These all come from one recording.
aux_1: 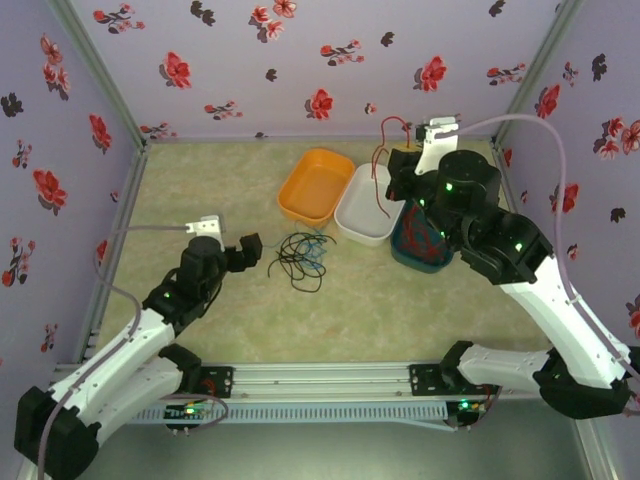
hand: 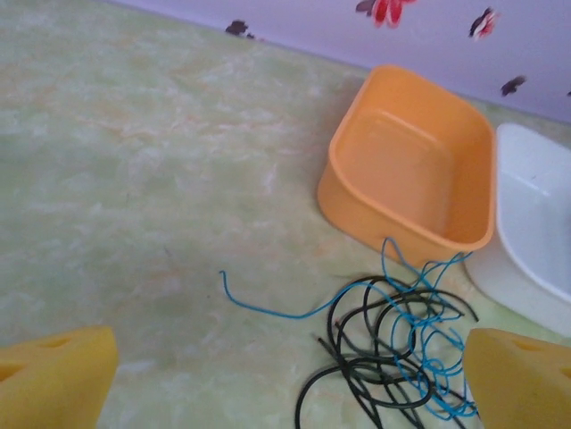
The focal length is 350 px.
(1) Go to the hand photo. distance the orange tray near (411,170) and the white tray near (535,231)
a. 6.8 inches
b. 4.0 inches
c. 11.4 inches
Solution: a
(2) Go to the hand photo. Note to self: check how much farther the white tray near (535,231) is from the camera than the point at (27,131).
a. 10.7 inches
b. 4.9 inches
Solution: b
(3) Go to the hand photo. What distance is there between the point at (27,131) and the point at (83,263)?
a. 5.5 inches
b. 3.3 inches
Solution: a
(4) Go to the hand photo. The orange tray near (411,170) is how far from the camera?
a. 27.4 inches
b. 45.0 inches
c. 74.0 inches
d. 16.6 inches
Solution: d
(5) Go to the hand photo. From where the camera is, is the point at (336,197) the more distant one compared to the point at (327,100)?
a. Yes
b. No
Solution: b
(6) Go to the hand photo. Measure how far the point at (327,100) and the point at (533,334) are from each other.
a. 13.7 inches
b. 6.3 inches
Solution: a
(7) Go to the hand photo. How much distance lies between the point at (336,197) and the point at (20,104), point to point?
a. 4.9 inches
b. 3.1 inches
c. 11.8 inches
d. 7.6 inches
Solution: c
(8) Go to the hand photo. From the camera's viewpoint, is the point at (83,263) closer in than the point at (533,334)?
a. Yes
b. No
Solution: a
